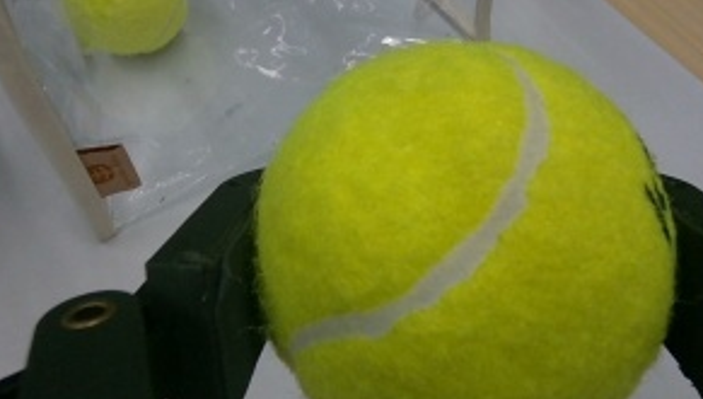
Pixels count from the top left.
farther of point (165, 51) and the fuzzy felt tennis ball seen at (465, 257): Point (165, 51).
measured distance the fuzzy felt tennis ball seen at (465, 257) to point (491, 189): 0.9 cm.
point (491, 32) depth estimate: 33.2 cm.
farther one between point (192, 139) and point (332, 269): Point (192, 139).
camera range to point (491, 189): 6.0 cm.
